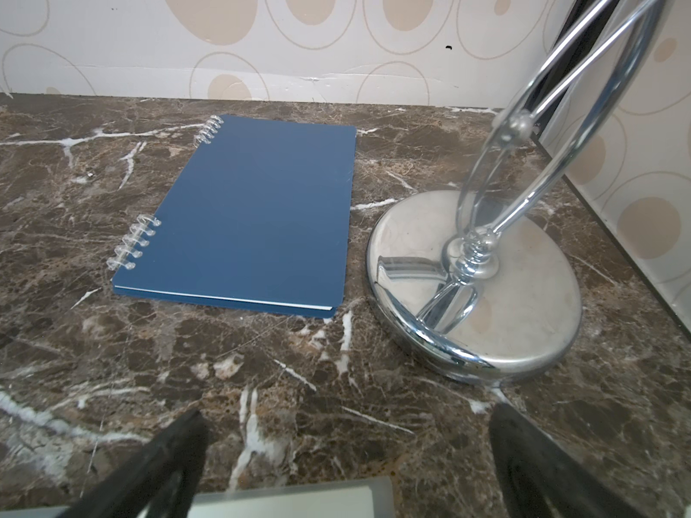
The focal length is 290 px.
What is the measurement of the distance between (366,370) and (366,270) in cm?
6.3

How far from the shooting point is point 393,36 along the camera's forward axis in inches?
14.08

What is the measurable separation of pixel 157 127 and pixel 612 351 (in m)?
0.44

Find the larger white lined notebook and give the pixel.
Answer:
(284, 503)

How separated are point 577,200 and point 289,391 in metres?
0.31

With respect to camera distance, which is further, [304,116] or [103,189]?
[304,116]

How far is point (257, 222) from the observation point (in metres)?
0.23

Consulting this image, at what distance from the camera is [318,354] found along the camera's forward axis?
177 mm

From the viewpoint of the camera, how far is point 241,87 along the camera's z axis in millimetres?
390

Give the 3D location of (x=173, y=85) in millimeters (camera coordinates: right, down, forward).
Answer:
(-228, -214, 383)

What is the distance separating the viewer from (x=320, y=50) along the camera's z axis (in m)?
0.36

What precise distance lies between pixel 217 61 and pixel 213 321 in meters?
0.34

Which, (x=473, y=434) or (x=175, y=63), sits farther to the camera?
(x=175, y=63)

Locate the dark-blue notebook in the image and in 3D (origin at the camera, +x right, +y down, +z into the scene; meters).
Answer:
[256,214], at (-0.071, -0.033, 0.230)

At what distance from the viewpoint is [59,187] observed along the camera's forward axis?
0.25 metres

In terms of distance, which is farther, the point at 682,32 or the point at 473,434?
the point at 682,32

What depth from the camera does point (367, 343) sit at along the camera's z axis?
0.18 metres

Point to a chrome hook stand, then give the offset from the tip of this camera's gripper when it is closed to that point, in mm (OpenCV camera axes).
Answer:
[476, 288], offset (82, -33, 89)

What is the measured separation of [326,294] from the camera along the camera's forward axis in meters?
0.19

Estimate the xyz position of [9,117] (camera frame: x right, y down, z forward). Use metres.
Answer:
(-0.358, -0.141, 0.309)
